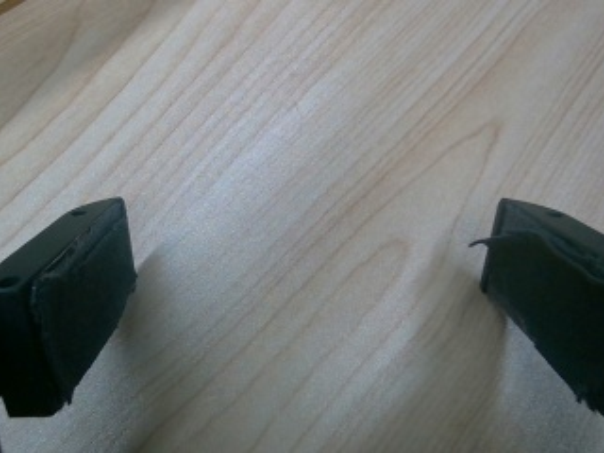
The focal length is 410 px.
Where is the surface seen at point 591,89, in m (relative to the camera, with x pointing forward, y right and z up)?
(0.130, 0.088, 0.042)

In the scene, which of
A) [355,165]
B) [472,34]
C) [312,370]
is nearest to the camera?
[312,370]

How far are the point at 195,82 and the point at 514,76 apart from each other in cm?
9.9

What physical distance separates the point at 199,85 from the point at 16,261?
0.079m

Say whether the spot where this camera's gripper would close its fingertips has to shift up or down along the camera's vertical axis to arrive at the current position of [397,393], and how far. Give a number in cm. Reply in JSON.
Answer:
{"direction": "down", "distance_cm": 3.5}

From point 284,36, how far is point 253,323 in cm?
9.2

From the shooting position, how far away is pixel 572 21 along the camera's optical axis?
142 millimetres

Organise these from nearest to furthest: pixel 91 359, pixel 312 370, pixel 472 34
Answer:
pixel 91 359 < pixel 312 370 < pixel 472 34

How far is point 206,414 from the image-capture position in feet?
0.285

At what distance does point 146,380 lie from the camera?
89 millimetres

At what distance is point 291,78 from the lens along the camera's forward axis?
0.412ft

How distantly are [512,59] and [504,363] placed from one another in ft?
0.311

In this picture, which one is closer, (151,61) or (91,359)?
(91,359)

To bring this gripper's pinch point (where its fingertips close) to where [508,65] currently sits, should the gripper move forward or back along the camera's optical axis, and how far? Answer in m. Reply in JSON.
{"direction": "forward", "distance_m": 0.020}

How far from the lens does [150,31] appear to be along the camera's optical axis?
0.131 metres

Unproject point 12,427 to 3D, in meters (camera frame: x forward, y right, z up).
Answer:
(0.081, -0.060, -0.042)

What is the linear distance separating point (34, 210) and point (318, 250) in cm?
7.5

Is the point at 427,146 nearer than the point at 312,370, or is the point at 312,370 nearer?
the point at 312,370

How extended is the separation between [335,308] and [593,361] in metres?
0.050

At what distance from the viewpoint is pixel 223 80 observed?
0.124m

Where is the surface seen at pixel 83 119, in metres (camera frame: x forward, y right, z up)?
(0.116, -0.064, 0.031)

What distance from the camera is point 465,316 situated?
9.9cm

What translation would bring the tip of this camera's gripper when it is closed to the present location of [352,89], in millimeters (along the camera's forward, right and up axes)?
(13, 12, 43)

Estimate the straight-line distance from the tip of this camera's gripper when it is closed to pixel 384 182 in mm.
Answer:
24

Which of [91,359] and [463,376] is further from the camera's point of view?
[463,376]

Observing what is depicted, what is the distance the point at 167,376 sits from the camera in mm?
89

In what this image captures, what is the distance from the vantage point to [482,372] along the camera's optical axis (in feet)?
0.308
